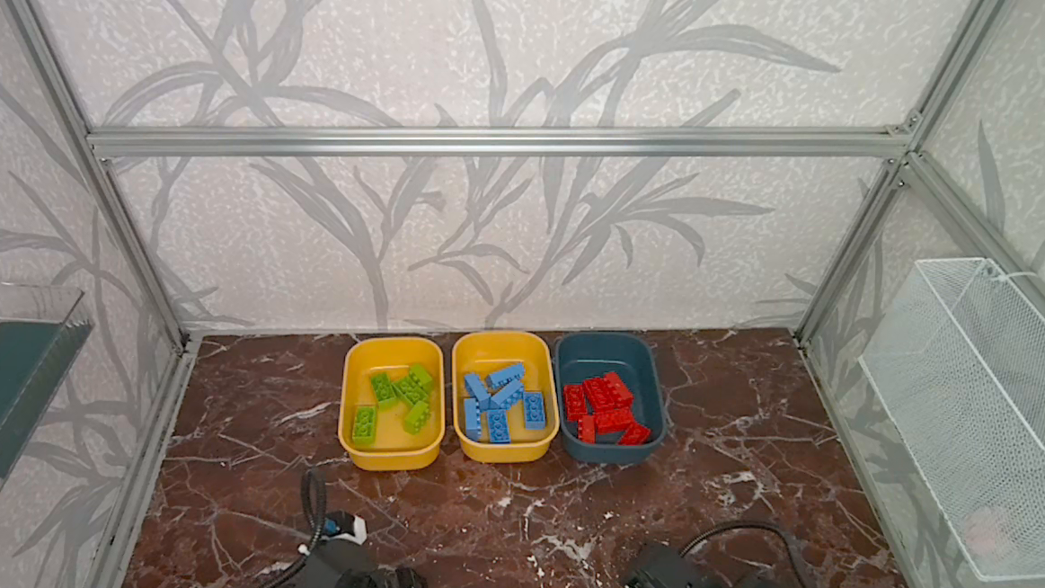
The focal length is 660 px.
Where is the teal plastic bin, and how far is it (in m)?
(642, 375), 1.137 m
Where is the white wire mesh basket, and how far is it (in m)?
(1016, 453), 0.658 m
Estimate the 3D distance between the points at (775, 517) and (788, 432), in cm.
17.4
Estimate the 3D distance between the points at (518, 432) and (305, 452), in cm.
34.8
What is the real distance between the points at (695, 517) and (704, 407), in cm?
22.0
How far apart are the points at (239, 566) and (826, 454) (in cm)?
92.6
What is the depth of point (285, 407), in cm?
113.1
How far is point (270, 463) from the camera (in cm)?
105.8
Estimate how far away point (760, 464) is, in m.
1.053
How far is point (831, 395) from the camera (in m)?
1.201
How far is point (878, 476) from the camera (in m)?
1.084
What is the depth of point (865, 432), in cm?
111.8
